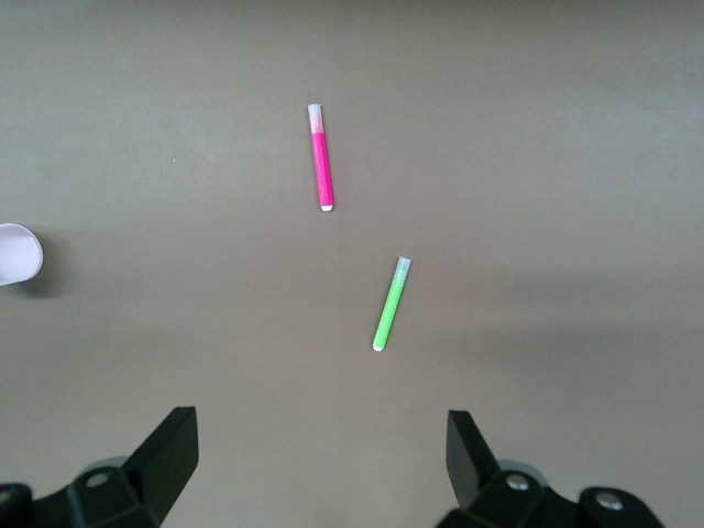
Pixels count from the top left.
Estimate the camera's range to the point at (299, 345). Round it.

Looks like 23 inches.

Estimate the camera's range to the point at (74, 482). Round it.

Looks like 4 inches.

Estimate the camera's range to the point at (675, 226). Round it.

Looks like 21 inches.

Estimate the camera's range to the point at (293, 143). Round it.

Looks like 22 inches.

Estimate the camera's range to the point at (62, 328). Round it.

Looks like 24 inches.

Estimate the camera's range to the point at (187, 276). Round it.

Looks like 23 inches.

